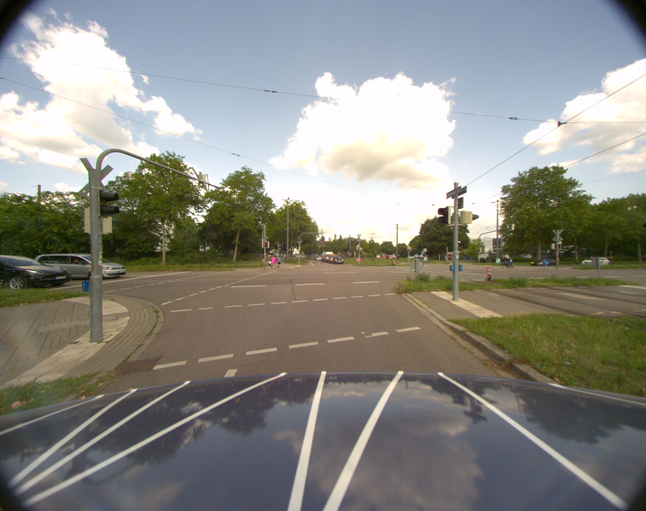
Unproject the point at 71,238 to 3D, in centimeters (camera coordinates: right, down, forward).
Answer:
(-3240, -243, 2903)

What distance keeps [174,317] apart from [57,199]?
4072 centimetres

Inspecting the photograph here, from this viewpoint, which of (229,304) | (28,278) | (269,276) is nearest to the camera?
(229,304)

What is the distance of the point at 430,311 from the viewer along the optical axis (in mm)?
6237

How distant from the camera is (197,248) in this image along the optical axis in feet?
129

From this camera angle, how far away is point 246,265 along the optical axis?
2925cm

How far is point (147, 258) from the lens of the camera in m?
31.3

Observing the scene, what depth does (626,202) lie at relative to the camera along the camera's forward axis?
48.9 meters

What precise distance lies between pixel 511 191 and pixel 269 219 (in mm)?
45492

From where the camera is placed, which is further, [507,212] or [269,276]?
[507,212]

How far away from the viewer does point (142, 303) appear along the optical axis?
8.12m

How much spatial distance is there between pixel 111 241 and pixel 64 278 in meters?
27.9

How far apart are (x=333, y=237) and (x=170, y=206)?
48238 millimetres

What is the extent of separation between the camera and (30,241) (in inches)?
1016

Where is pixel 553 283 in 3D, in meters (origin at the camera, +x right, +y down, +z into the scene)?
(12.25, 1.38, 12.14)

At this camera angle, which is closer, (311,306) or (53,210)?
(311,306)

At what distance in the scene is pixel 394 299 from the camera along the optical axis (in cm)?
807

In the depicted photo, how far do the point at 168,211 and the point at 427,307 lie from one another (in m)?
29.1

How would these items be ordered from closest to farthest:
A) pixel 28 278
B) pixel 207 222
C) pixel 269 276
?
pixel 28 278 → pixel 269 276 → pixel 207 222

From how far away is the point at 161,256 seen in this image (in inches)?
1374

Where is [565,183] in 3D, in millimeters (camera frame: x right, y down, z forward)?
(40665, -12581, 38293)

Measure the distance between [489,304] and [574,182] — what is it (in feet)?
165
